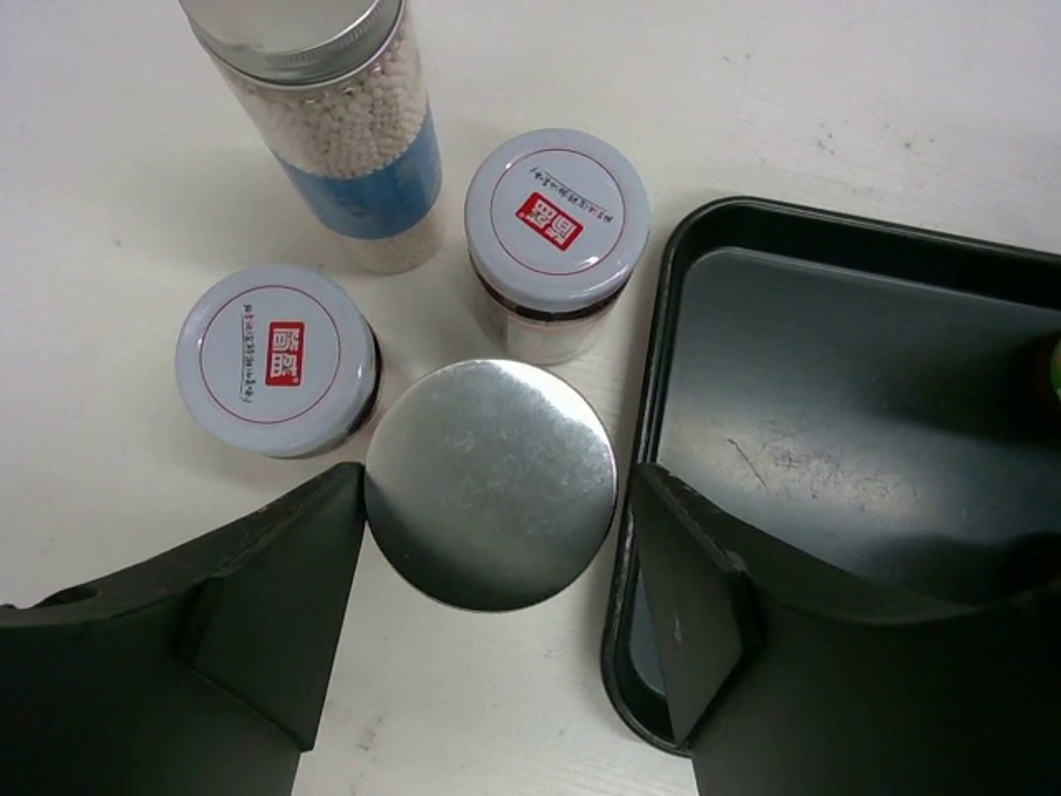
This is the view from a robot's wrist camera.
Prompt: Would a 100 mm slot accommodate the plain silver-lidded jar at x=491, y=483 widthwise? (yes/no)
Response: Yes

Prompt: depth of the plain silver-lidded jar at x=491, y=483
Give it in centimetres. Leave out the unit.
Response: 14.6

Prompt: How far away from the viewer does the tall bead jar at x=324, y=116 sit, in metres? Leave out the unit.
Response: 0.184

